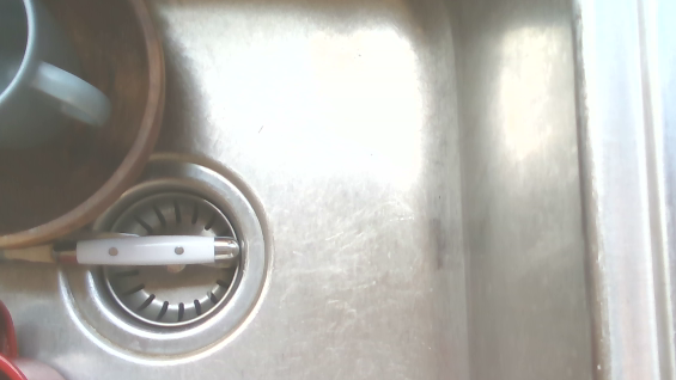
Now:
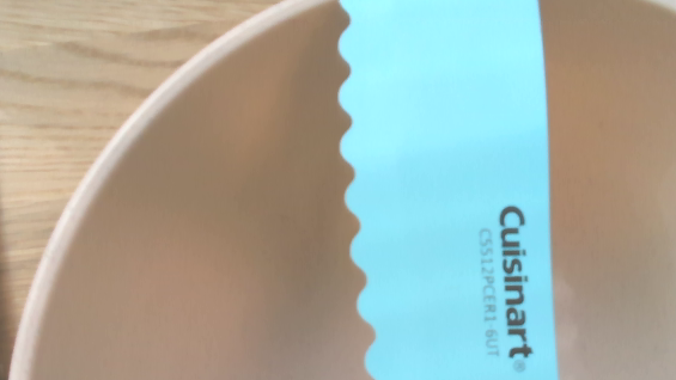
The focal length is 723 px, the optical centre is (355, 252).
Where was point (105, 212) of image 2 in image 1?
out of view
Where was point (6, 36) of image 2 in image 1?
out of view
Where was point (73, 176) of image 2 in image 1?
out of view
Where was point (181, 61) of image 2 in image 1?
out of view
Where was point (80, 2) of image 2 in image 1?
out of view
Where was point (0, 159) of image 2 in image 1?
out of view
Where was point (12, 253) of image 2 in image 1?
out of view
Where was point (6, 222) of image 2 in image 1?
out of view
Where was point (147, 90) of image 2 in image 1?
out of view
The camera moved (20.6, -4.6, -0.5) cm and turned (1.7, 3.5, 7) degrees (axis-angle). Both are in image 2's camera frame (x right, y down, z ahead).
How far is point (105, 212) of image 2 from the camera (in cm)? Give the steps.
Same point in image 1: out of view, so can't triangulate
Depth ~ 14.2 cm
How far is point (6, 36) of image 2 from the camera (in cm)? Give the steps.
Same point in image 1: out of view, so can't triangulate
Depth ~ 22.2 cm
